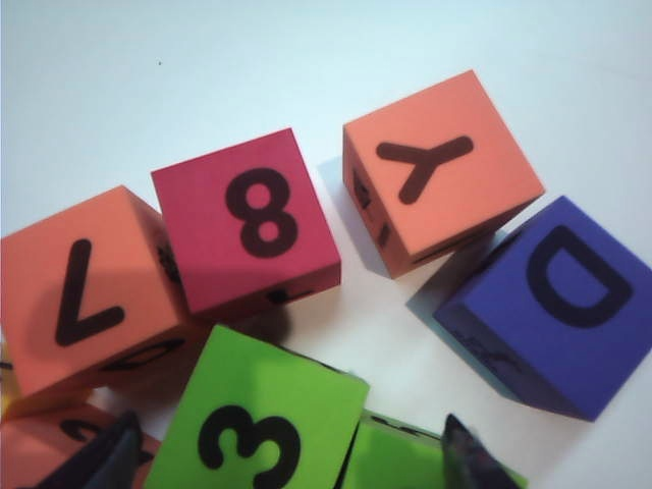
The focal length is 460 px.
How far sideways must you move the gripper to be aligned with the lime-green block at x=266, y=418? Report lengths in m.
0.011 m left.
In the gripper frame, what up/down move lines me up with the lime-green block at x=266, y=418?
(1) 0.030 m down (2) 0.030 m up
(1)
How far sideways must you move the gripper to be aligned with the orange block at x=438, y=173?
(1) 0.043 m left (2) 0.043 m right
(2)
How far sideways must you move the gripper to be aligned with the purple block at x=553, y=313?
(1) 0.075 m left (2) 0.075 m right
(2)
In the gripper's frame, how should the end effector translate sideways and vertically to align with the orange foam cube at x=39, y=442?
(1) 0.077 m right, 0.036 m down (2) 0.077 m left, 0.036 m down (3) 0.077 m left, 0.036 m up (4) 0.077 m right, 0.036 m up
(2)
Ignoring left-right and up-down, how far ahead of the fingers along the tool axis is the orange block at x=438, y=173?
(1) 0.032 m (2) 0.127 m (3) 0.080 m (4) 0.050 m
(3)
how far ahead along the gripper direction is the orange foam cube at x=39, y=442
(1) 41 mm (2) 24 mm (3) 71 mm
(2)
